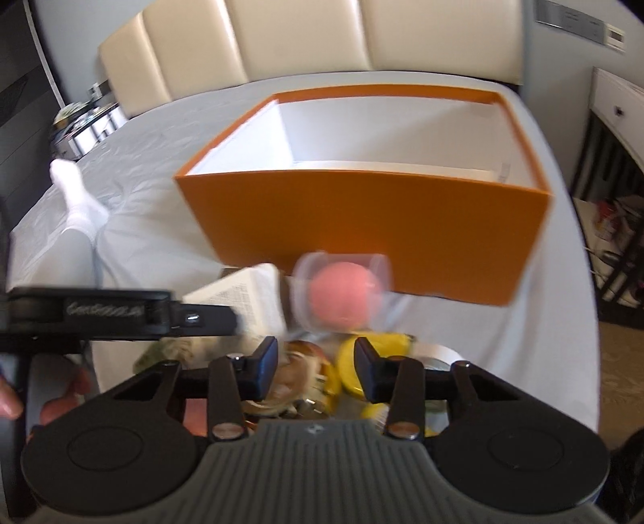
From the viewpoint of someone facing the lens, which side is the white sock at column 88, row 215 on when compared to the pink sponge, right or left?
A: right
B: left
A
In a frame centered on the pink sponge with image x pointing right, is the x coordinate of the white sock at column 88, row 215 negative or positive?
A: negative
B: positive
A
